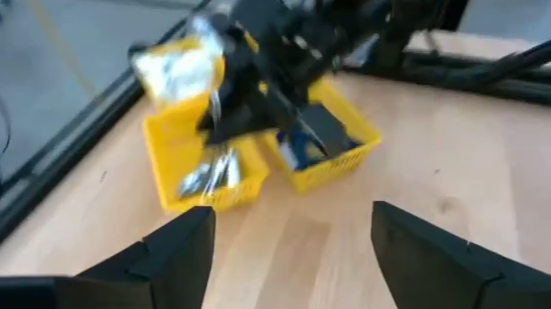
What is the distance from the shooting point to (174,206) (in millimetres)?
321

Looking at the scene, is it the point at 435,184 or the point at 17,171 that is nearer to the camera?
the point at 435,184

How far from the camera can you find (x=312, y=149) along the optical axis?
361 millimetres

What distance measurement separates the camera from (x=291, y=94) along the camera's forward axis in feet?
0.886

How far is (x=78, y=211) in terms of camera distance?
38.1 cm

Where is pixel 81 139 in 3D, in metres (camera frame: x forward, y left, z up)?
(0.440, 0.271, 0.021)

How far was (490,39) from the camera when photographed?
58.8 centimetres

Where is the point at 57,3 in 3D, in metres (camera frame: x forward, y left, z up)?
(2.784, 1.941, 1.348)

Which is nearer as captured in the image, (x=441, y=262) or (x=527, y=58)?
(x=441, y=262)

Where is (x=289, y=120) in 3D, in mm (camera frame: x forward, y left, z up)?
(273, -11, 29)

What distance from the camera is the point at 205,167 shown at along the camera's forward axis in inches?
15.46

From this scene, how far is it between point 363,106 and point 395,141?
0.079 meters

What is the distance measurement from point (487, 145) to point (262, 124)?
0.319 metres

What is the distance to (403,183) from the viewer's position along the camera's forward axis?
15.52 inches

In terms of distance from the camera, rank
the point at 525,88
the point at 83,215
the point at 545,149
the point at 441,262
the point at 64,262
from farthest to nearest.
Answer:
1. the point at 525,88
2. the point at 545,149
3. the point at 83,215
4. the point at 64,262
5. the point at 441,262

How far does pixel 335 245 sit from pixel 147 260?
0.304 meters

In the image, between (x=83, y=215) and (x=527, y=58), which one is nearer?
(x=83, y=215)

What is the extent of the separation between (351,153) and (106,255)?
0.950 ft

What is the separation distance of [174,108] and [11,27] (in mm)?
3088

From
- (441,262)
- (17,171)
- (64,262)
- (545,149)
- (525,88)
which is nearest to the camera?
(441,262)

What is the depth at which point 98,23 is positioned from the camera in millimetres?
2503

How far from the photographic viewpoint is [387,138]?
1.454 feet

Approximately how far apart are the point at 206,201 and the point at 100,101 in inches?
72.27
